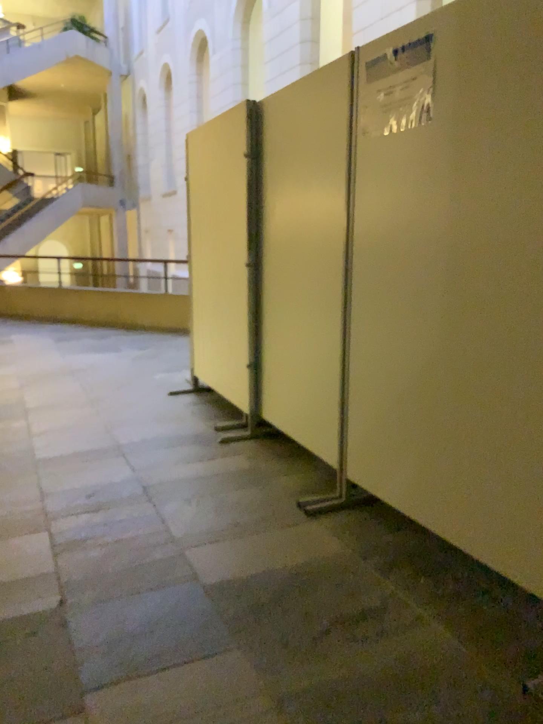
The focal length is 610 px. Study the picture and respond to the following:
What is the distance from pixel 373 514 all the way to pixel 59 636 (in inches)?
53.6

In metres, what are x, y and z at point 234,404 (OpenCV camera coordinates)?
(-0.23, 0.33, 3.94)

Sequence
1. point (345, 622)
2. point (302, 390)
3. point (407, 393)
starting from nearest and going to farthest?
point (345, 622), point (407, 393), point (302, 390)

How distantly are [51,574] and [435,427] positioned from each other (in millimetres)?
1477

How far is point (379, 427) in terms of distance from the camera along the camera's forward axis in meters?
2.48

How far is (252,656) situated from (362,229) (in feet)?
5.29

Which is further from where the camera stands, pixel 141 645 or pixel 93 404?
pixel 93 404

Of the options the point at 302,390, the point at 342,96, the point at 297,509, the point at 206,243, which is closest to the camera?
the point at 342,96

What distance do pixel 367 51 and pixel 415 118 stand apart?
0.42 meters

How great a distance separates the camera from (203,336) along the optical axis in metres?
4.44

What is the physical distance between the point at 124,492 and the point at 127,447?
64cm

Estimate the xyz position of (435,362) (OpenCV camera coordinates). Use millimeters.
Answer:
(579, 28, 2129)

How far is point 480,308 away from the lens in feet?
6.30

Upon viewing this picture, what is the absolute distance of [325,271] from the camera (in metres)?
2.80

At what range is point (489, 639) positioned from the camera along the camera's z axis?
1848mm

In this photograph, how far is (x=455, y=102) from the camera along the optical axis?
1936 mm

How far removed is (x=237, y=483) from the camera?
2990mm

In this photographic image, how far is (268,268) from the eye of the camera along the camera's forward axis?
11.0ft

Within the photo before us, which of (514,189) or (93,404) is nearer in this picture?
(514,189)

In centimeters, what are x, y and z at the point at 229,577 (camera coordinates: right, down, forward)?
(-15, 79, 216)

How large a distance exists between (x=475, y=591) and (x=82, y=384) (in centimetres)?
361

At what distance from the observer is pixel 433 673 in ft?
5.54

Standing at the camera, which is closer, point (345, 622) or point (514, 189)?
point (514, 189)
